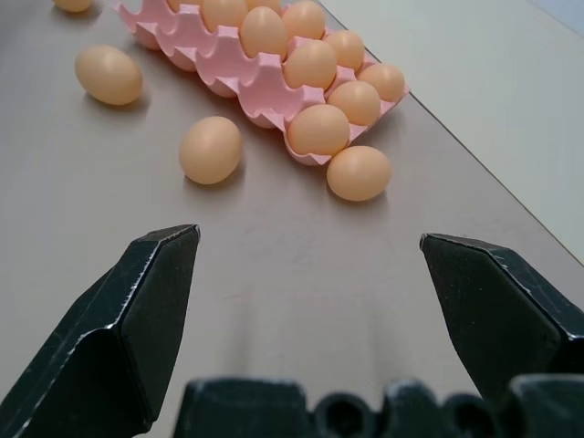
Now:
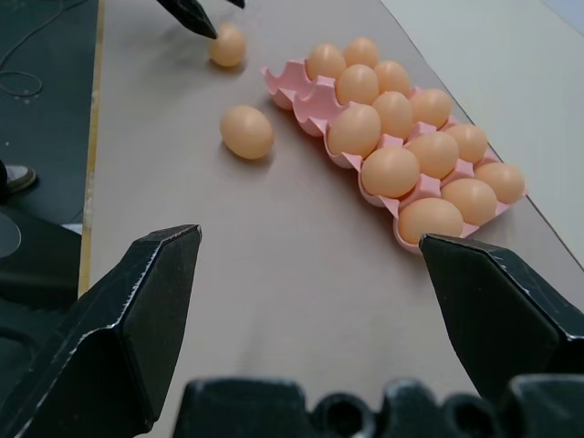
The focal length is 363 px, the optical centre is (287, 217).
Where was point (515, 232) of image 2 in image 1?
[406, 131]
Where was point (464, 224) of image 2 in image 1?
[351, 125]
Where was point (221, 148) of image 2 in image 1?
[85, 99]
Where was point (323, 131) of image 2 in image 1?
[194, 61]
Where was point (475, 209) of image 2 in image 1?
[359, 109]
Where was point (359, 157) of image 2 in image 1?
[237, 79]
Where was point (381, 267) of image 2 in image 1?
[282, 186]
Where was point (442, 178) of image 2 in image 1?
[326, 88]
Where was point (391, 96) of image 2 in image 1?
[258, 12]
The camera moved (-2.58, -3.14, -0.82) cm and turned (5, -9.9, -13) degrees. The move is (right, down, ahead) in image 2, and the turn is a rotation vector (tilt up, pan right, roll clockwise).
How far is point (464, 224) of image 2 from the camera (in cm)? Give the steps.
In image 1: (351, 125)
Lens distortion: small
Without the rotation = (351, 125) rotated by (-5, 9.9, 13) degrees = (433, 179)
Shift in y = 179 - 224 = -45 px
Pixels from centre = 179 - 217 = -38 px
Depth = (focal length * move down - pixels from centre * move ahead) / shift = (363 * (-3.14) - (-38) * (-0.82)) / (-45) = (-1139.82 - 31.16) / (-45) = -1170.98 / (-45) = 26.0 cm
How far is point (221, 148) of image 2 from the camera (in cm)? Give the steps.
In image 1: (85, 99)
Lens distortion: small
Without the rotation = (85, 99) rotated by (-5, 9.9, 13) degrees = (189, 108)
Shift in y = 108 - 148 = -40 px
Pixels from centre = 108 - 217 = -109 px
Depth = (focal length * move down - pixels from centre * move ahead) / shift = (363 * (-3.14) - (-109) * (-0.82)) / (-40) = (-1139.82 - 89.38) / (-40) = -1229.2 / (-40) = 30.7 cm
